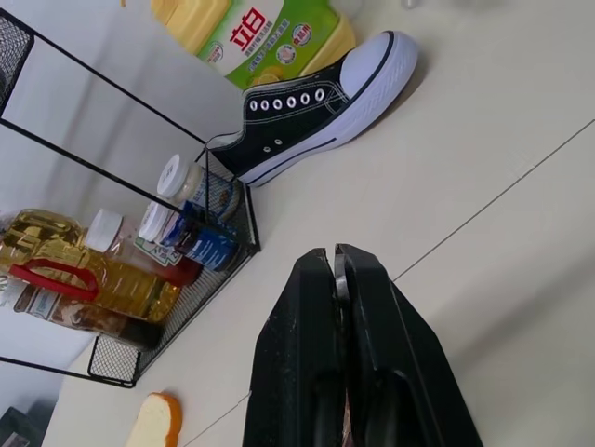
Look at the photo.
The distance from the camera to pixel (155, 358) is 0.486 meters.
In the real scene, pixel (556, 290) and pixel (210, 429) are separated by 0.293 meters, point to point.
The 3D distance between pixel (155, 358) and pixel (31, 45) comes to 0.395 meters.
